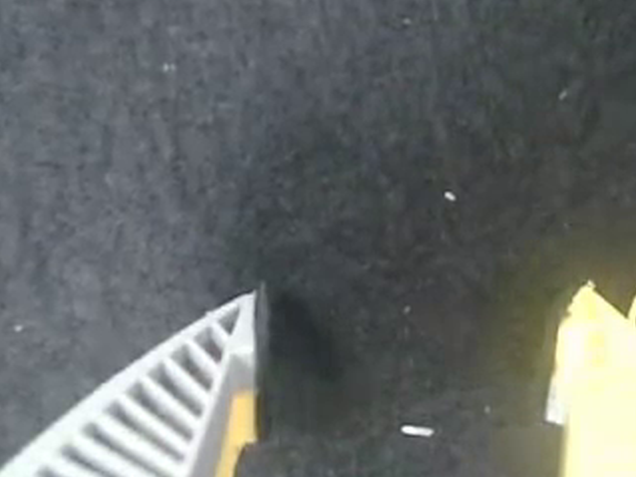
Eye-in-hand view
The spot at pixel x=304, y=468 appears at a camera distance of 13 cm.
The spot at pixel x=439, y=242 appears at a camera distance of 12 cm.
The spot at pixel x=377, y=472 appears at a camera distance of 13 cm.
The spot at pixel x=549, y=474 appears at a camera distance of 13 cm.
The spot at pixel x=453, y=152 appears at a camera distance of 12 cm.
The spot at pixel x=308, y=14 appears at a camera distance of 12 cm.
